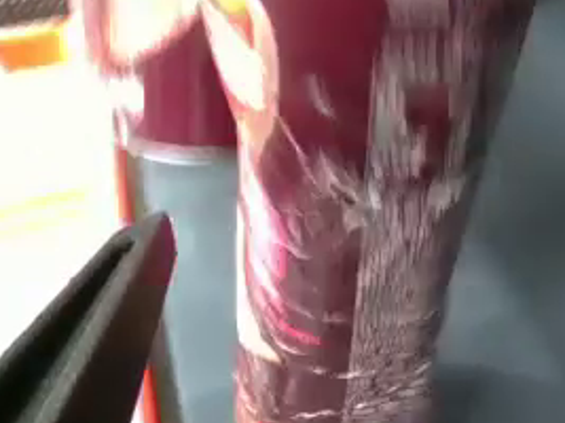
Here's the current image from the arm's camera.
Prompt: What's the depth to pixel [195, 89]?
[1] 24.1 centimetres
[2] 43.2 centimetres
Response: [1]

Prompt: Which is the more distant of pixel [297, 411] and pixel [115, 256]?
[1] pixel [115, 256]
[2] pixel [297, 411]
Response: [2]

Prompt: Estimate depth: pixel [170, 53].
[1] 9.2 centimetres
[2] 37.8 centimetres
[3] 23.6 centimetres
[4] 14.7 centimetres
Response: [3]

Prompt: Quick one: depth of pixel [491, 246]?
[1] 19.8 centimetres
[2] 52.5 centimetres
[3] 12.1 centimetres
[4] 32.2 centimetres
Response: [4]

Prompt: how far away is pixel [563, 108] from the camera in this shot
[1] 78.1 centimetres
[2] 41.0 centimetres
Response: [2]

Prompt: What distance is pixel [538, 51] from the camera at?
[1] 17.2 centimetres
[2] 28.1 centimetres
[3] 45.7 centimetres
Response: [3]

